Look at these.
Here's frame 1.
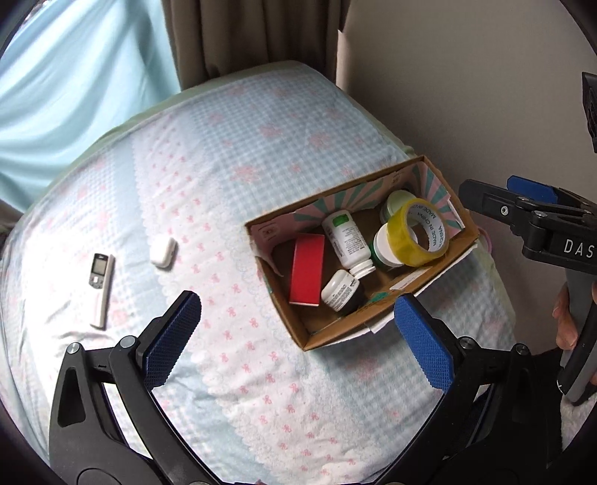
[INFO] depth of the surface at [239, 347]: 12.4 inches
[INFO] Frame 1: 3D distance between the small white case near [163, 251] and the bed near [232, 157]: 9.2 inches
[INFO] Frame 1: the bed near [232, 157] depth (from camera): 17.7 inches
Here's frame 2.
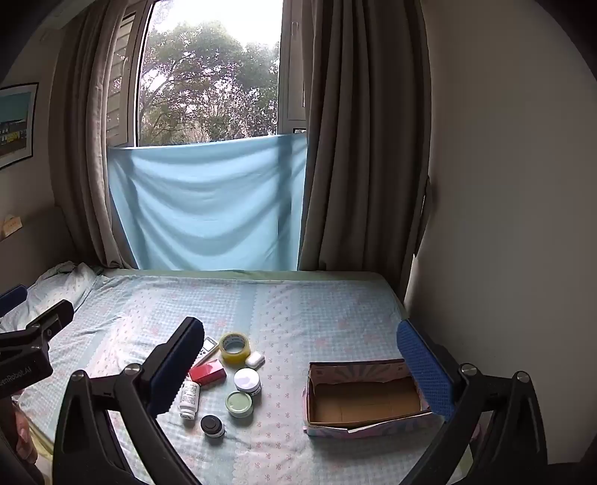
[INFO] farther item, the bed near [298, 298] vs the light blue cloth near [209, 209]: The light blue cloth
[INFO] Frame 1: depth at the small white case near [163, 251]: 13.9 inches
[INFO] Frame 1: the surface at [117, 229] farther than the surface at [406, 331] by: 11.3 inches
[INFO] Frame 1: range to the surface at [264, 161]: 17.4 inches
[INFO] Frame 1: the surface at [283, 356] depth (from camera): 12.2 inches
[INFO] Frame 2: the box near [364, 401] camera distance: 19.8 inches
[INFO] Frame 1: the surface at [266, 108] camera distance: 20.0 inches
